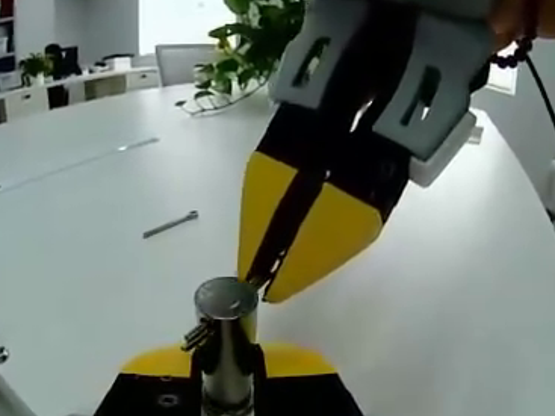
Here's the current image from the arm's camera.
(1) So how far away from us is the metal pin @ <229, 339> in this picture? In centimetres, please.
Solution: 9.3 cm
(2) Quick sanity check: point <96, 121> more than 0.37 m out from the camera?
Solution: yep
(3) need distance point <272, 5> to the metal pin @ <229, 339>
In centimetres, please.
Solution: 78.4 cm
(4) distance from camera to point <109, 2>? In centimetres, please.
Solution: 384.5 cm
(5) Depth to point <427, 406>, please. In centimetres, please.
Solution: 12.0 cm
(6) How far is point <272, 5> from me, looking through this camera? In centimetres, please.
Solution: 66.9 cm
